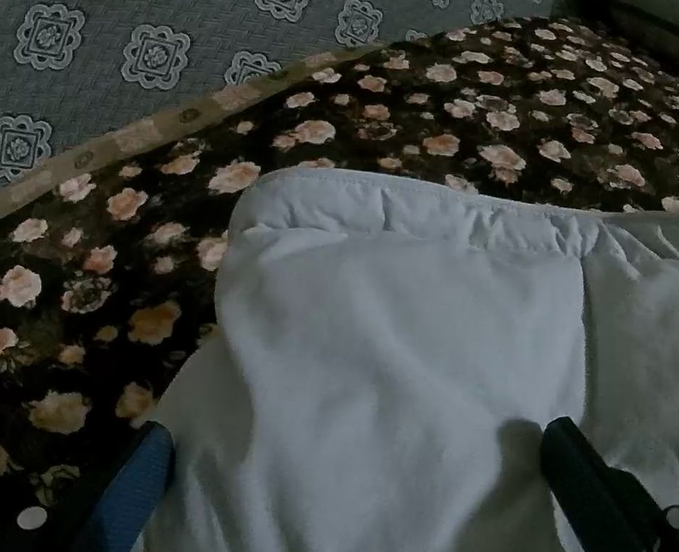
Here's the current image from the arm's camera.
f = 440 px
Okay, point <351, 456> versus point <88, 104>: which one's closer to the camera? Reply in plain English. Answer: Point <351, 456> is nearer the lens.
I'd like the distance from the camera to point <558, 450>. (in m) A rough figure will do. Reply in plain English. Answer: I'd estimate 0.09 m.
Which is nearer to the camera, would you say: point <451, 521> or point <391, 201>? Reply in plain English. Answer: Point <451, 521> sits closer.
